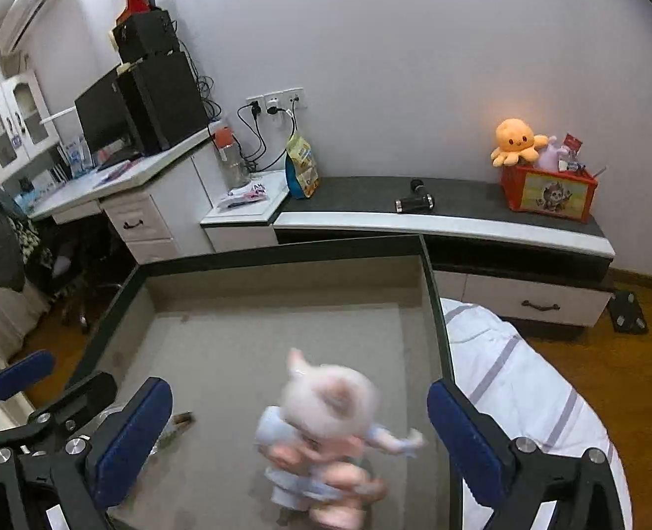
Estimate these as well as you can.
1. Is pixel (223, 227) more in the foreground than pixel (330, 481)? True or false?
False
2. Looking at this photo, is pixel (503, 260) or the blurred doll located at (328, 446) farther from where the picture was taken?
Pixel (503, 260)
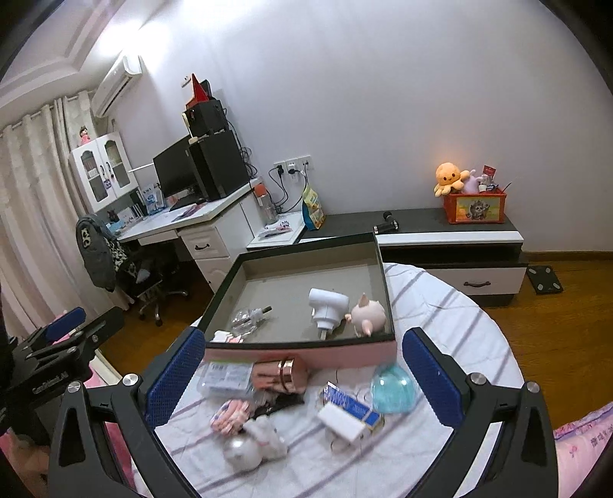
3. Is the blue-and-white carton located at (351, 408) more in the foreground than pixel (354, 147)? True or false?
True
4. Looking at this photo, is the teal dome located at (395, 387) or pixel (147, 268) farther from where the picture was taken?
Pixel (147, 268)
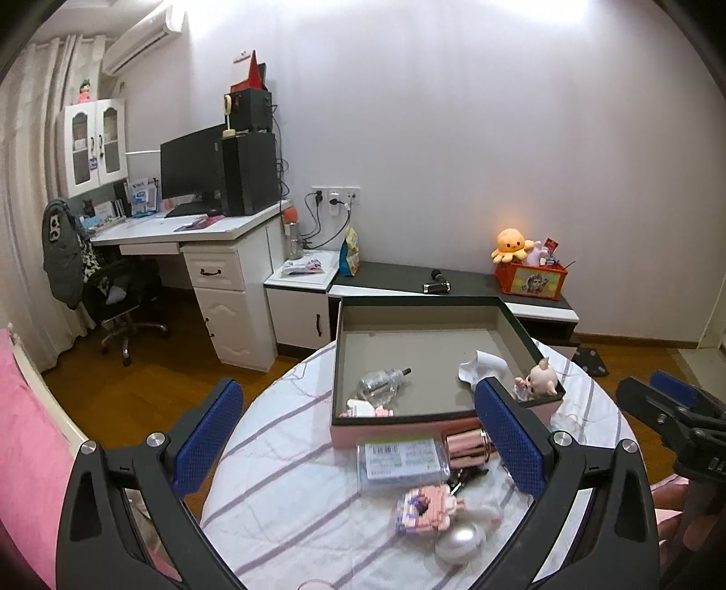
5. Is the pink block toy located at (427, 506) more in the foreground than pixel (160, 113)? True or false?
True
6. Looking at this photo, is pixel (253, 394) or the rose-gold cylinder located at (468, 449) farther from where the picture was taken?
Pixel (253, 394)
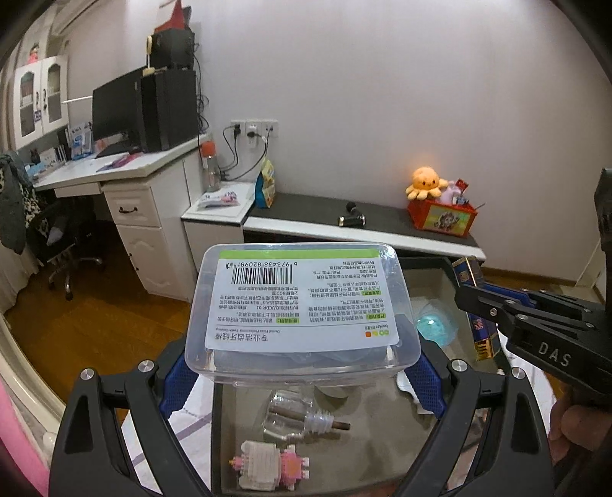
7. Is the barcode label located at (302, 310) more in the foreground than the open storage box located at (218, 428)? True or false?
True
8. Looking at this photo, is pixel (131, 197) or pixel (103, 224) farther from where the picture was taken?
Pixel (103, 224)
